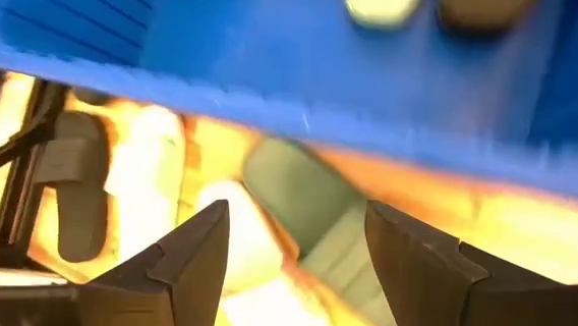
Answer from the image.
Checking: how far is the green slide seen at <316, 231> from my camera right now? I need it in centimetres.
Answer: The depth of the green slide seen at <316, 231> is 36.1 cm.
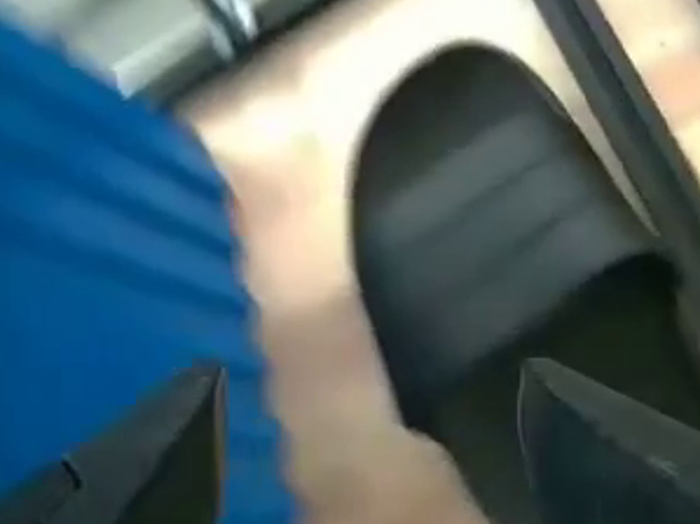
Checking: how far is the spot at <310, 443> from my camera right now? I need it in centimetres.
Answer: The depth of the spot at <310, 443> is 33.7 cm.
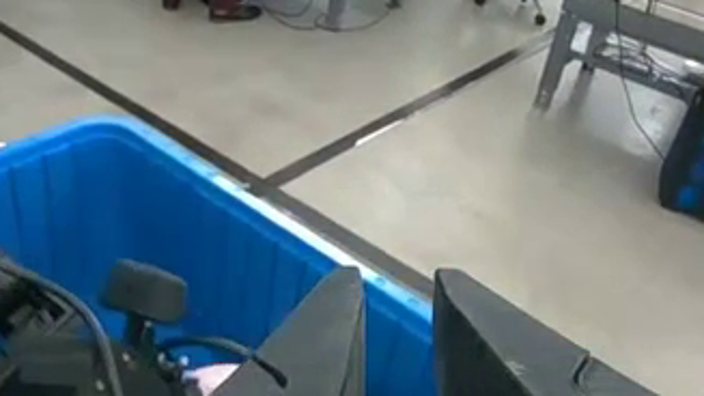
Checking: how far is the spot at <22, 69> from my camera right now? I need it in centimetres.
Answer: The depth of the spot at <22, 69> is 284.4 cm.
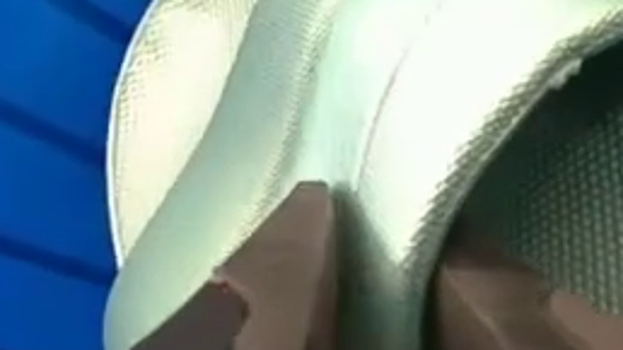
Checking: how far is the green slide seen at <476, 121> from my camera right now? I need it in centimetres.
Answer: The depth of the green slide seen at <476, 121> is 8.4 cm.
